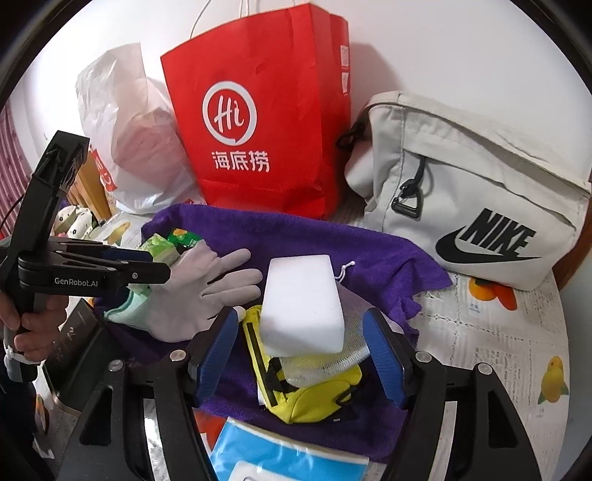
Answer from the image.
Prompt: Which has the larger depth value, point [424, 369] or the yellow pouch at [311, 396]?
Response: The yellow pouch at [311, 396].

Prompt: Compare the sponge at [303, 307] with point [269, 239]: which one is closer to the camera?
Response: The sponge at [303, 307].

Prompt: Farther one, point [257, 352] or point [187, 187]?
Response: Point [187, 187].

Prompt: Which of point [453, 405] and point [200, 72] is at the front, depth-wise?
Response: Point [453, 405].

